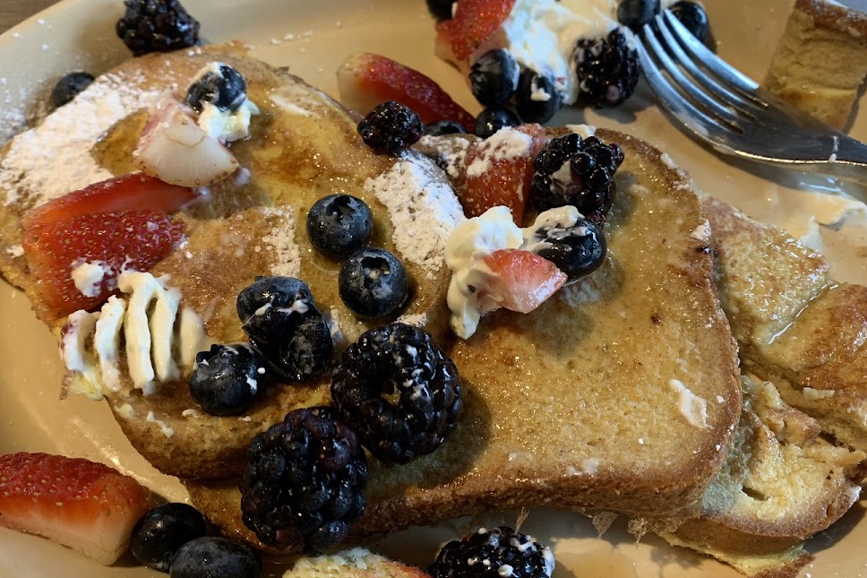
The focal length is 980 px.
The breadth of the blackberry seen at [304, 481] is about 22 millimeters.
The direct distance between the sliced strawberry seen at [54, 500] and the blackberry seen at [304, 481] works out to 55 millimeters.
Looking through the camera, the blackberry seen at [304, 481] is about 174 millimeters away.
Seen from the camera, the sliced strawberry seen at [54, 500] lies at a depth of 193 millimeters.
